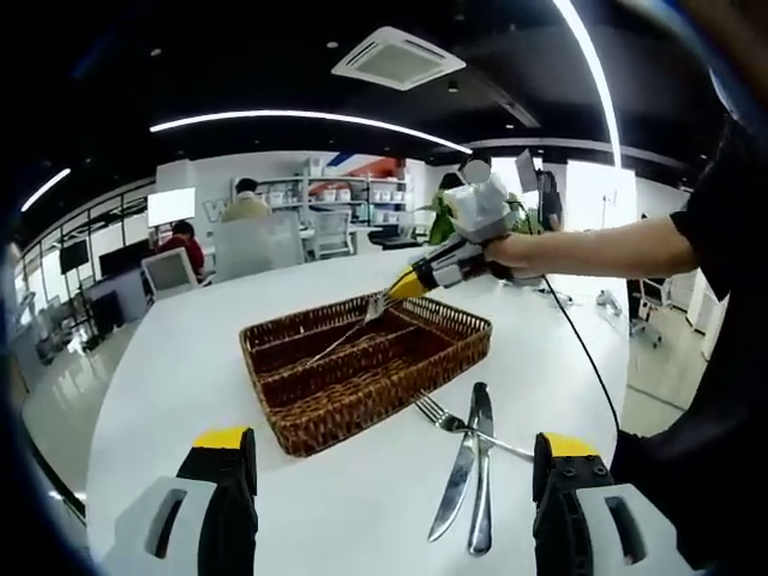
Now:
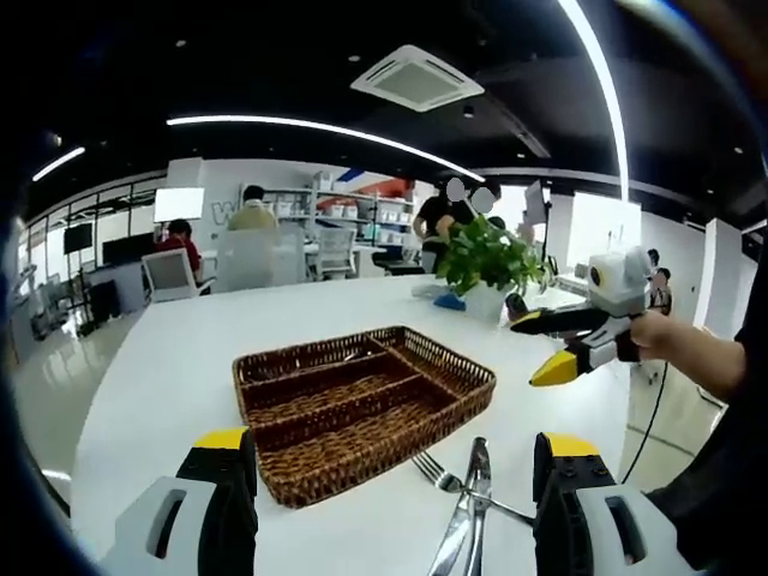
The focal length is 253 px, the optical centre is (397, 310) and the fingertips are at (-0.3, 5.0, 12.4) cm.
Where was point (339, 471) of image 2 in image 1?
[343, 412]
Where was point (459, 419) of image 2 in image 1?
[457, 365]
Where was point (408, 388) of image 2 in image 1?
[407, 340]
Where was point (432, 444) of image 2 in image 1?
[434, 389]
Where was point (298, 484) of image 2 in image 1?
[304, 426]
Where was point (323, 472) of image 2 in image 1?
[327, 412]
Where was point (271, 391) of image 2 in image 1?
[277, 354]
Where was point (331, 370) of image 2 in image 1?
[334, 329]
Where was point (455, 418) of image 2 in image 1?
[454, 363]
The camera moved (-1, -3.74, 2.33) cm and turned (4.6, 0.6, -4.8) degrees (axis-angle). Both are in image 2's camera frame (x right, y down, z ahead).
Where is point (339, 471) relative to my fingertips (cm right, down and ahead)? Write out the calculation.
In image 1: (343, 412)
Lens distortion: too large to triangulate
Depth: about 19.8 cm
Right of the camera: about -5.5 cm
Down from the camera: about 15.0 cm
Offset = (right, down, depth) - fingertips = (-5.5, 15.0, 19.8) - (-0.3, 5.0, 12.4) = (-5.2, 10.0, 7.4) cm
Between the fingers? no
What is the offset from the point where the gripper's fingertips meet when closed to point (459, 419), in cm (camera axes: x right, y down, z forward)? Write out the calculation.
In image 1: (457, 365)
Lens distortion: too large to triangulate
Depth: about 31.3 cm
Right of the camera: about 8.3 cm
Down from the camera: about 14.7 cm
Offset = (right, down, depth) - fingertips = (8.3, 14.7, 31.3) - (-0.3, 5.0, 12.4) = (8.6, 9.7, 18.9) cm
Between the fingers? no
